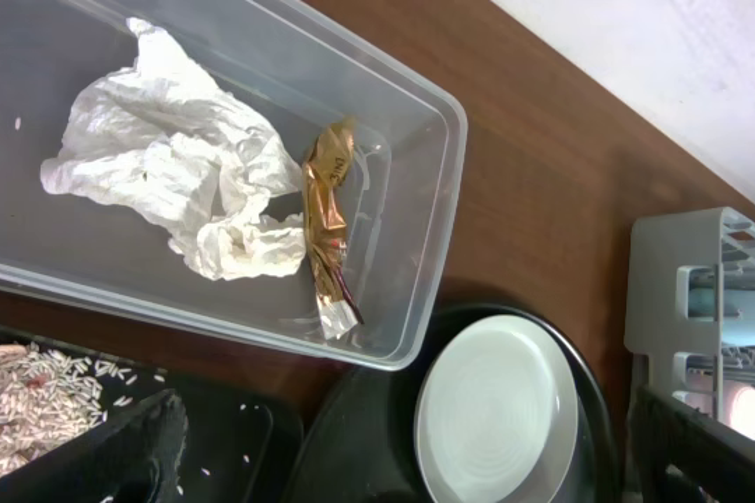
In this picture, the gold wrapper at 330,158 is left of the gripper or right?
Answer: left
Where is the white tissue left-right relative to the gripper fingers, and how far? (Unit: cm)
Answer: left 14.2 centimeters
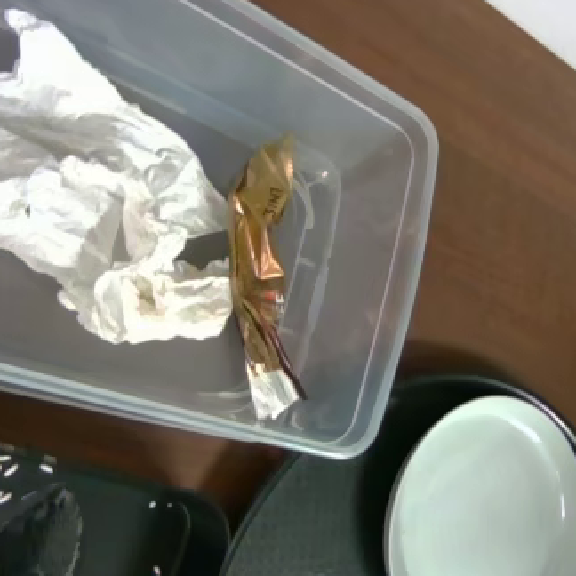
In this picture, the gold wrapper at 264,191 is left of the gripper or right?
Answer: left
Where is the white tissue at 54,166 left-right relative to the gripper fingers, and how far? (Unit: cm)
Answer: left 14.3 centimeters
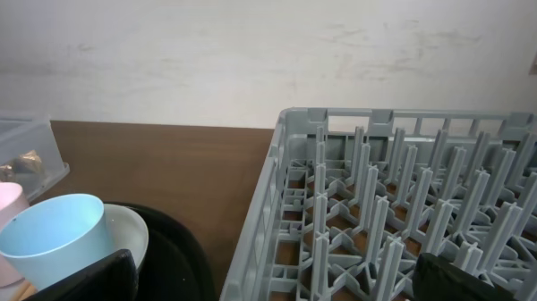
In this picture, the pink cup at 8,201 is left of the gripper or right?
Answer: left
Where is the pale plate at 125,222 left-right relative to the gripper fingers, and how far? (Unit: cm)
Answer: left 18.5 centimeters
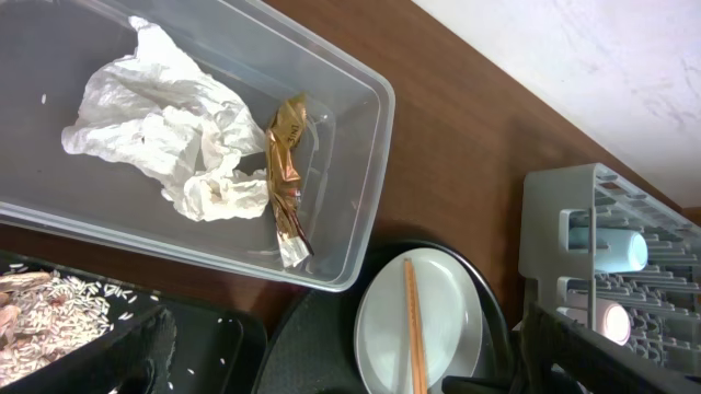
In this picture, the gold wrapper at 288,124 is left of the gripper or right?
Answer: left
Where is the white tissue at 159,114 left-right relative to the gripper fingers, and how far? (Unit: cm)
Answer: left 14.2 centimeters
